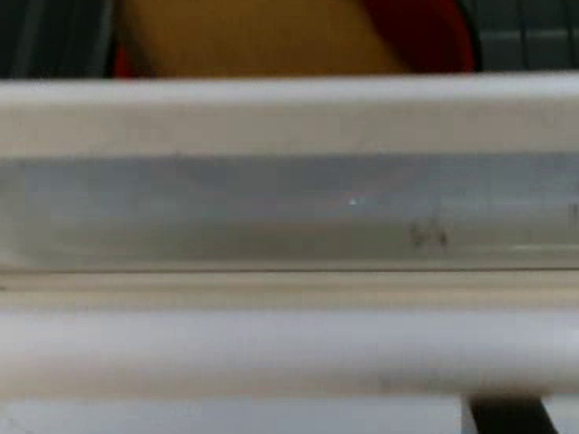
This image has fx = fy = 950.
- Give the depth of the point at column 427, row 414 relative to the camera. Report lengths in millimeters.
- 426 mm
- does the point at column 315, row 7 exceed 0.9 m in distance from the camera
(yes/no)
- no
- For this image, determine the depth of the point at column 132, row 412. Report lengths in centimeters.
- 44 cm
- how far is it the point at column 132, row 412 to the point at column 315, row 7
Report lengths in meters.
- 0.20 m
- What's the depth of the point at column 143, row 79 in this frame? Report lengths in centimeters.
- 40 cm
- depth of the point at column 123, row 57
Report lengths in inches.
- 16 in
